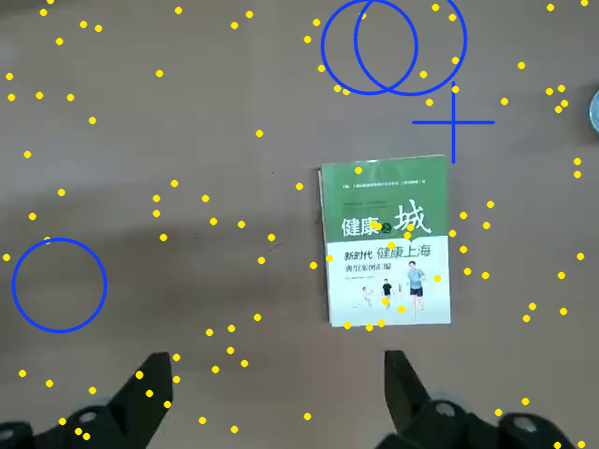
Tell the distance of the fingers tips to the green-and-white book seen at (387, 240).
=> Approximately 387 millimeters
